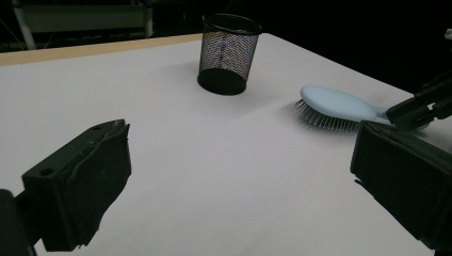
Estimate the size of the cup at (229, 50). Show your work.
Real size ≈ 12.4 cm
Edges: (226, 93), (233, 15)
Size in the image = sqrt((233 - 226)^2 + (93 - 15)^2) = 78 px
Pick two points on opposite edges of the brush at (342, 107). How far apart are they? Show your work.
Real size ≈ 5.7 cm
Edges: (335, 130), (347, 93)
Size in the image = sqrt((347 - 335)^2 + (130 - 93)^2) = 39 px
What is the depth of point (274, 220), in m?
0.207
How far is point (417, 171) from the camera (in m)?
0.069
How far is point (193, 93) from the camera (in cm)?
35.2
